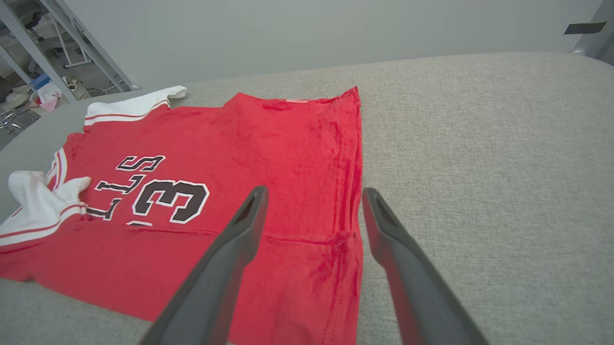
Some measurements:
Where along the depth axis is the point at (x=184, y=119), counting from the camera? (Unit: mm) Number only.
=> 317
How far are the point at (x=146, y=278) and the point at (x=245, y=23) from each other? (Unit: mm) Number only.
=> 558
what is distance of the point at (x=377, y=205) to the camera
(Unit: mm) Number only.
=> 94
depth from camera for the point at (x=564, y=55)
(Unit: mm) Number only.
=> 293
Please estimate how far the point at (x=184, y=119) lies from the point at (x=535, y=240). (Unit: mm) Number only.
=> 381
